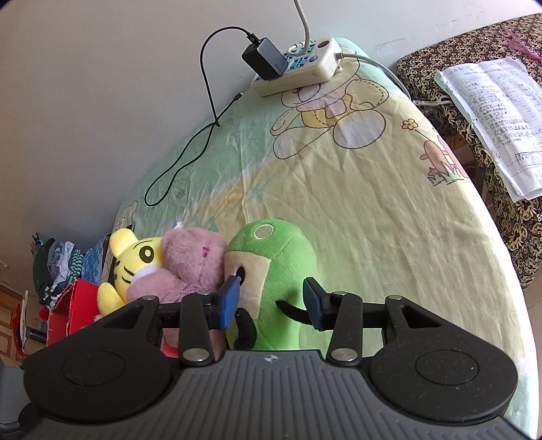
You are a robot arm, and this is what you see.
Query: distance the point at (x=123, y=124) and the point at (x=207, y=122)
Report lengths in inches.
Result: roughly 8.6in
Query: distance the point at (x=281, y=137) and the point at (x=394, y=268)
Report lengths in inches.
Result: roughly 9.4in
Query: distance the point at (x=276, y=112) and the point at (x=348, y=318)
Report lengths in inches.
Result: roughly 14.6in
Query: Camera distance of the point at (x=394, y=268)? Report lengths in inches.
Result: roughly 7.1in
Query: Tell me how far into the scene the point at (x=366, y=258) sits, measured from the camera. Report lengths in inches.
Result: roughly 7.8in
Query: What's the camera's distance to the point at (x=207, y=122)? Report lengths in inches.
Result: roughly 21.1in
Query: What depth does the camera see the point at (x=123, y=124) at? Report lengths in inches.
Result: roughly 20.0in
